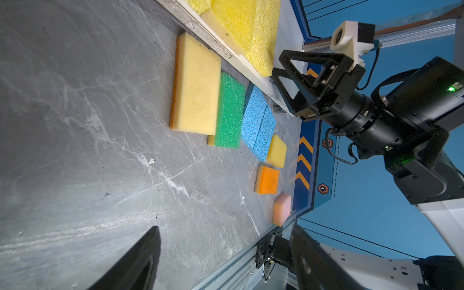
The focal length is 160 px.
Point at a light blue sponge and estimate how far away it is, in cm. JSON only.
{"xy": [260, 150], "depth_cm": 40.3}
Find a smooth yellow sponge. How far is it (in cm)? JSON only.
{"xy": [197, 75], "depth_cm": 22.3}
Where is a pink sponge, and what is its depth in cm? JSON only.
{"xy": [282, 202], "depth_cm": 55.2}
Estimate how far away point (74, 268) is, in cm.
15.0
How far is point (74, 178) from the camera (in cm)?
14.5
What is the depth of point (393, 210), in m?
0.610
